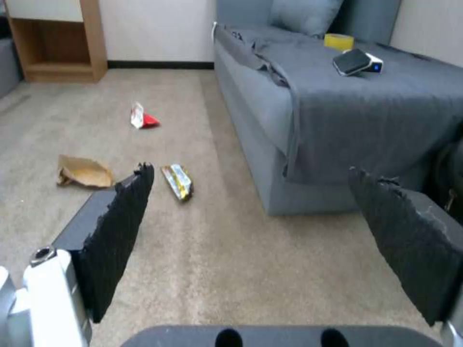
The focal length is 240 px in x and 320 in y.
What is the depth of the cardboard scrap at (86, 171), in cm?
72.9
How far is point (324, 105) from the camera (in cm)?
52.9
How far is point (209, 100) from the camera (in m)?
1.410
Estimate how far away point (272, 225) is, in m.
0.690
